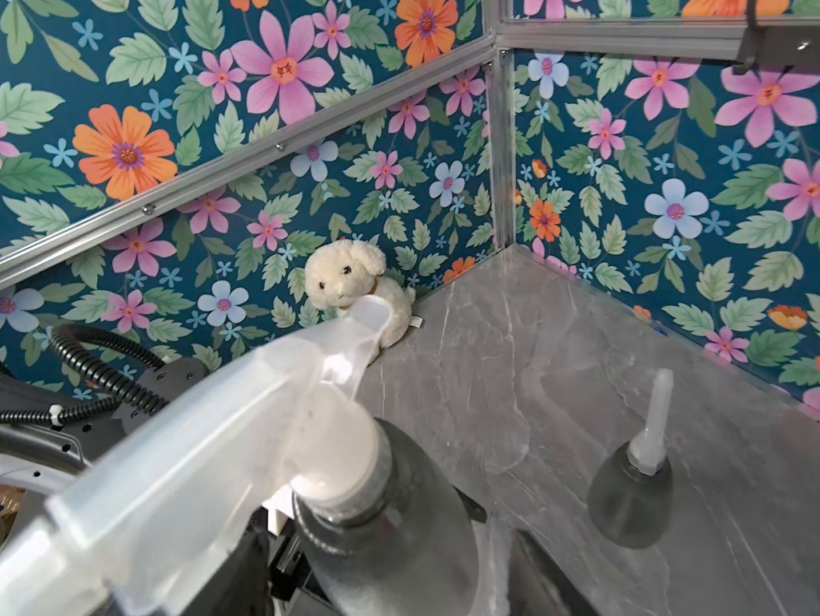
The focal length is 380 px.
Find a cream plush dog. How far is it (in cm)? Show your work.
Location: (343, 270)
Endpoints: (311, 255), (410, 317)
Apparent span = √((410 - 311)² + (317 - 255)²) = 117 px
True span ≈ 22.5 cm
Depth = focal length × true span / apparent span = 380 × 22.5 / 117 = 73.1 cm
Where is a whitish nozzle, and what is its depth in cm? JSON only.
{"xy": [648, 445], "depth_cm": 36.5}
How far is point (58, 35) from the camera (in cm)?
44.7
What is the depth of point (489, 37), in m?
0.67
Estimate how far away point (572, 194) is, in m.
0.71
